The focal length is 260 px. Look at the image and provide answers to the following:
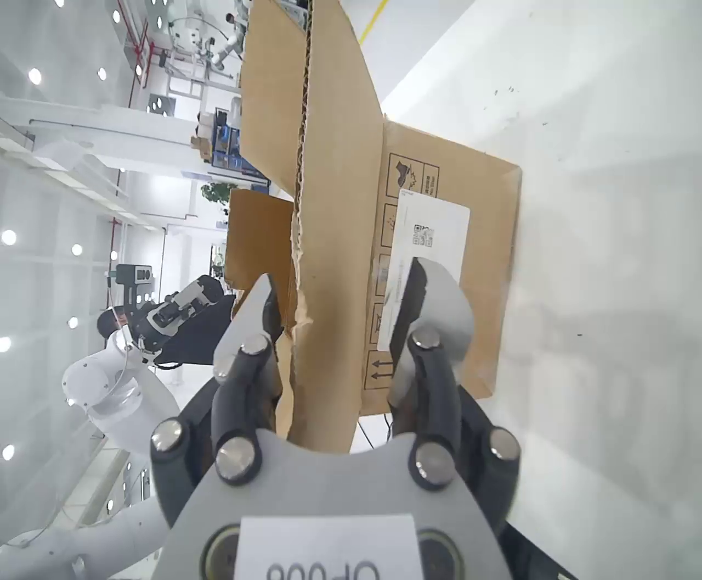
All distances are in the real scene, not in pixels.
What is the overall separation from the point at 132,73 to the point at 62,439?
8.251m

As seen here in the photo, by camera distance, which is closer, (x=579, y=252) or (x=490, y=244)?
(x=579, y=252)

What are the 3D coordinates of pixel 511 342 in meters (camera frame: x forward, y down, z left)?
(0.247, 0.059, -0.165)

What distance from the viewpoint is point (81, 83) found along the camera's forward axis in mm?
4495

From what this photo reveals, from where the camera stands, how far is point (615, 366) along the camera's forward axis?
0.169m

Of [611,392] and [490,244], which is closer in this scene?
[611,392]

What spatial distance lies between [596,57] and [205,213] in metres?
8.104

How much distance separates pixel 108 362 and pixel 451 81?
0.659 m

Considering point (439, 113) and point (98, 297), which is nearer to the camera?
point (439, 113)

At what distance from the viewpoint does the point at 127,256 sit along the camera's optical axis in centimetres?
682.5

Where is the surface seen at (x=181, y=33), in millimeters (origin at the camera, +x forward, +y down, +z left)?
(4550, -4660, 2985)

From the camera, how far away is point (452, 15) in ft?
3.826

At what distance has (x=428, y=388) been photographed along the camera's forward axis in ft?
0.226

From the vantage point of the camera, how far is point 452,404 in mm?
66

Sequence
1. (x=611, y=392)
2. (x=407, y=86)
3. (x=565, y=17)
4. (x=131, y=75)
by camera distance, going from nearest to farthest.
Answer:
(x=611, y=392), (x=565, y=17), (x=407, y=86), (x=131, y=75)

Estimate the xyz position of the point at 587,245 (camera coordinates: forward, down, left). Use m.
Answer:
(0.191, -0.027, -0.191)

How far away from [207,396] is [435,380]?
0.065m

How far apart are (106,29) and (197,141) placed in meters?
2.974

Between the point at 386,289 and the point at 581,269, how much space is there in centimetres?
15.7

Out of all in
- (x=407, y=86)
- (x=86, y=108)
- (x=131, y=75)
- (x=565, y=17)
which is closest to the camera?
(x=565, y=17)

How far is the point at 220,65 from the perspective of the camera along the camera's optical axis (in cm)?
383.7

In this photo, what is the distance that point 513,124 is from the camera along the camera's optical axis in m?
0.252

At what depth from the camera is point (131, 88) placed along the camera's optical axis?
19.086ft
